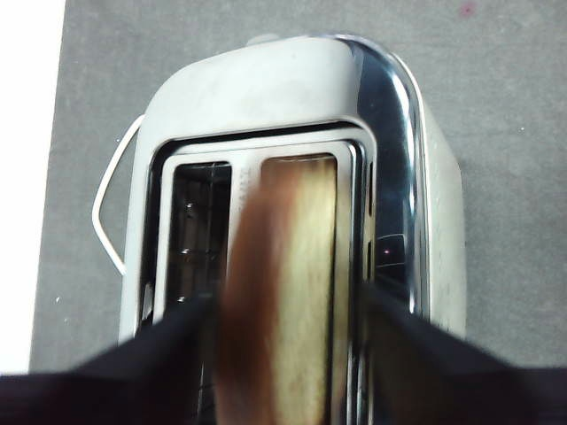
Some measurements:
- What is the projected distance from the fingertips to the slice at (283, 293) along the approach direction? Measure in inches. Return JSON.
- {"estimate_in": 0.2}
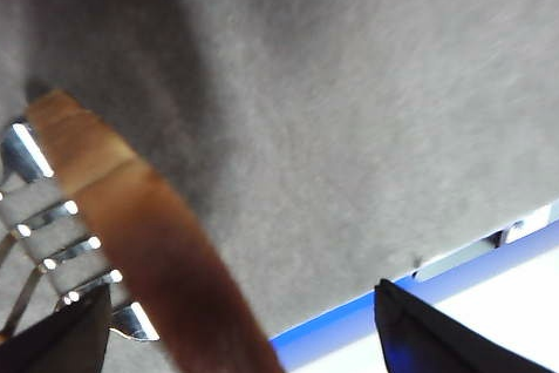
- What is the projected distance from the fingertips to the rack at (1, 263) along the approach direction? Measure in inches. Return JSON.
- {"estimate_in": 3.3}
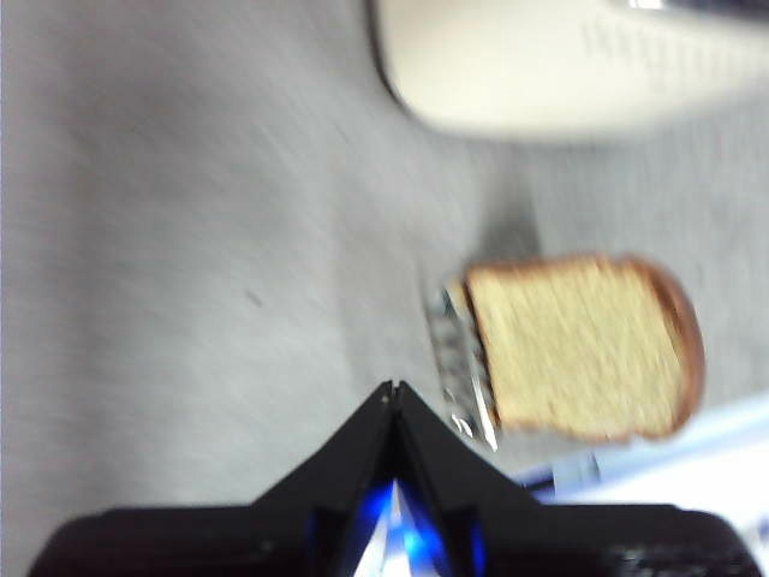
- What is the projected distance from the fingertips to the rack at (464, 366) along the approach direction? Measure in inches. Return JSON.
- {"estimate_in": 8.2}
